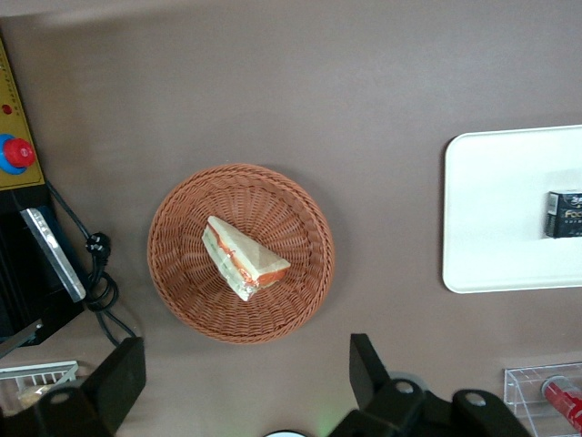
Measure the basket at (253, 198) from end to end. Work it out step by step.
Actual span ≈ 28.9 cm
Endpoints: (147, 253), (334, 253)
Apparent span = 334 - 147 = 187 px
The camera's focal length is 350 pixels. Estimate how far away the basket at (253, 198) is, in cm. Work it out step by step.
Depth = focal length × actual span / apparent span = 350 × 28.9 / 187 = 54.1 cm
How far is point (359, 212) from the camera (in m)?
0.579
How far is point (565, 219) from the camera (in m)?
0.547
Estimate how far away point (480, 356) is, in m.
0.631
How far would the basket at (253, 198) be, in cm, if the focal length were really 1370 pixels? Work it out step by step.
Depth = focal length × actual span / apparent span = 1370 × 28.9 / 187 = 211.7 cm
